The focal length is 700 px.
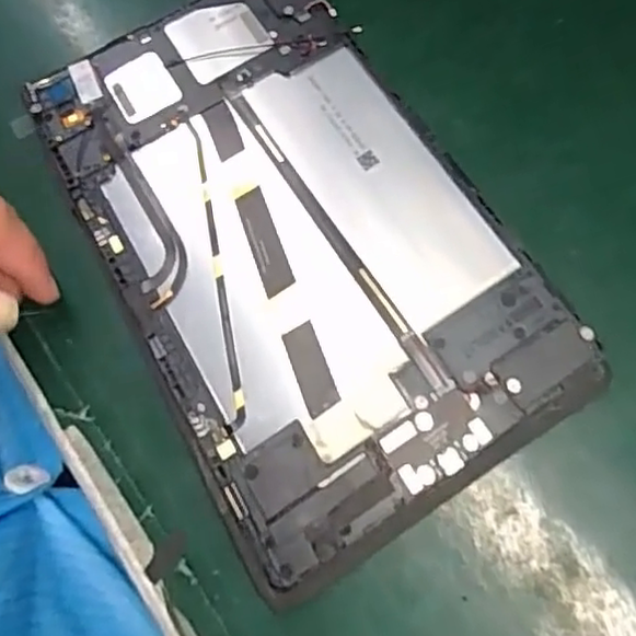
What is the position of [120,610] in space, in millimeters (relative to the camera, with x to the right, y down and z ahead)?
(-94, 128, 373)

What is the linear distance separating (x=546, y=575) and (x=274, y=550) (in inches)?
3.91

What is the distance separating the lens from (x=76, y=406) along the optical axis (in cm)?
30.7

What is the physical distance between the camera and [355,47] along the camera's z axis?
317mm

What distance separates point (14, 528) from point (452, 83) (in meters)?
0.278

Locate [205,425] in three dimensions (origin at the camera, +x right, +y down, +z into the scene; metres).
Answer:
(-0.044, 0.036, 0.287)

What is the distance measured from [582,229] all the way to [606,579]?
13.3 centimetres

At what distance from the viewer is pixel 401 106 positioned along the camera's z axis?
1.018 feet

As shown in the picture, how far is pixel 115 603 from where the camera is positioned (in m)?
0.370

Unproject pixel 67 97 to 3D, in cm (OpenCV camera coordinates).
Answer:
(-12.2, -10.8, 31.6)

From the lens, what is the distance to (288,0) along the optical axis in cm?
32.4

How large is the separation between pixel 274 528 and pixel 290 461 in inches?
0.89

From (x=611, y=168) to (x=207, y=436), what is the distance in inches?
8.36

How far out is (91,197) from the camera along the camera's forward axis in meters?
0.307

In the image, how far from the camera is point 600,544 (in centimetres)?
29.1

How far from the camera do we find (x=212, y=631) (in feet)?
0.951

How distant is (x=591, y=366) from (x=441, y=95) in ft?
0.446

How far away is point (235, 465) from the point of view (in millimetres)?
284
